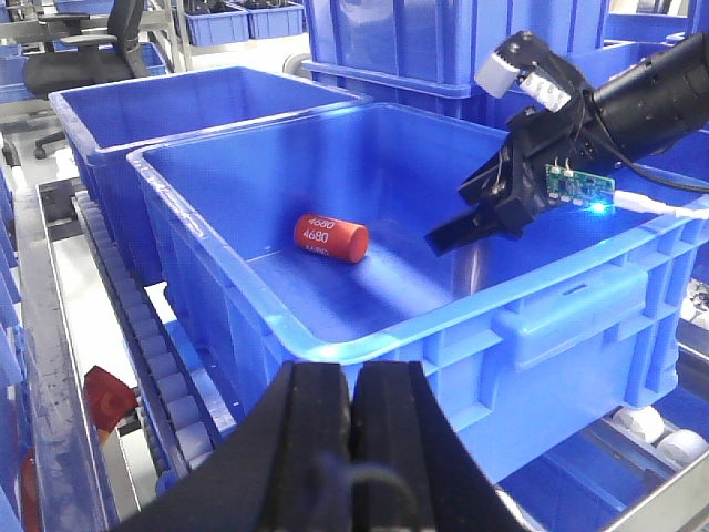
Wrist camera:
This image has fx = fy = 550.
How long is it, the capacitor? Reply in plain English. It comes to about 9.4 cm.
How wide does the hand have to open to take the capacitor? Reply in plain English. 4.4 cm, roughly.
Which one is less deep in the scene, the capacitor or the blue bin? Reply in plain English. The blue bin is nearer the lens.
